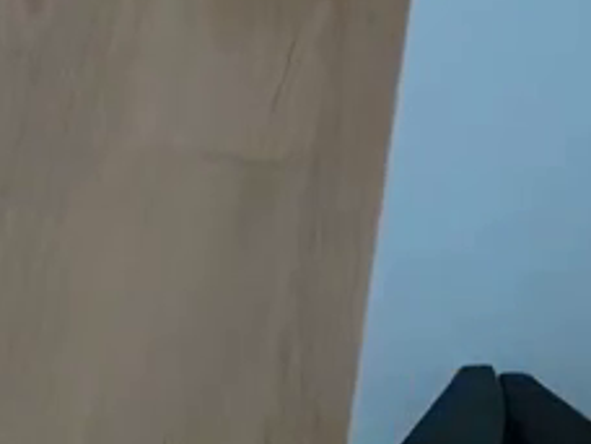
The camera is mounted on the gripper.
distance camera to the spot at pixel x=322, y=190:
21.5 cm
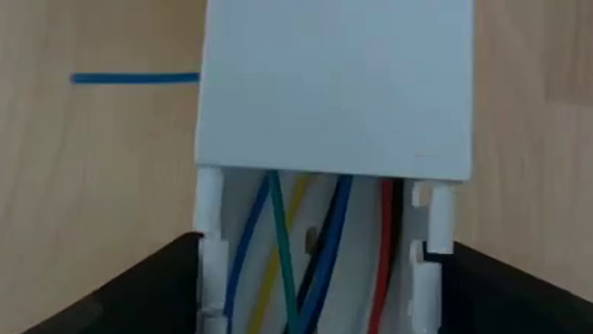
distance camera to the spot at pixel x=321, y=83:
8.4 cm
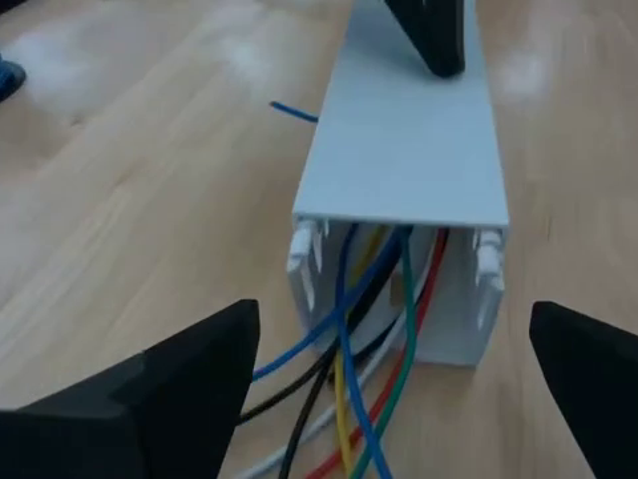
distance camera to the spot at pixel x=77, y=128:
23.6 cm
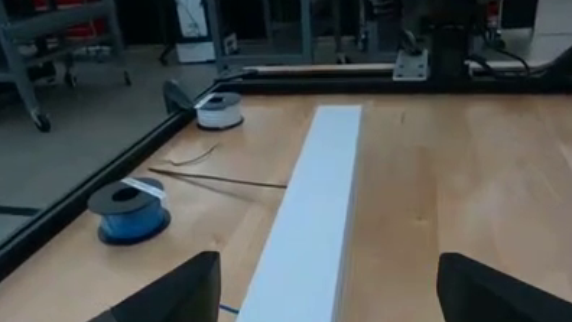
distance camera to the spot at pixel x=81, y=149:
261.6 cm
